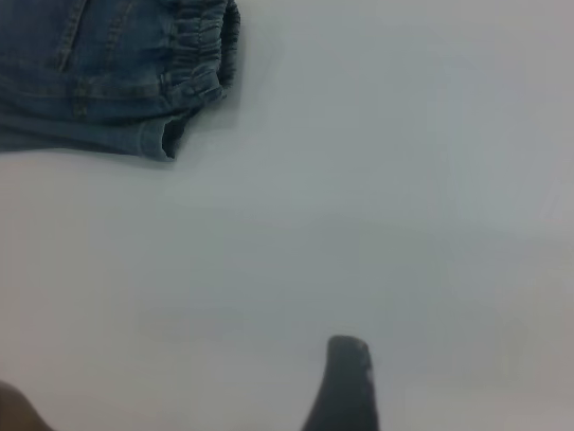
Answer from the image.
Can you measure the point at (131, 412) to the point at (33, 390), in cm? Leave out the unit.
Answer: 7
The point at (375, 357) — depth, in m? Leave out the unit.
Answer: 0.42
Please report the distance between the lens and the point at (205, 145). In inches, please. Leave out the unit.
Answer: 21
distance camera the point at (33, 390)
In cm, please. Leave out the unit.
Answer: 42
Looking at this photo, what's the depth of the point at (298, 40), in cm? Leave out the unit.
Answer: 58
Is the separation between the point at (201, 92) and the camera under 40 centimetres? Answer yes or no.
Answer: No.
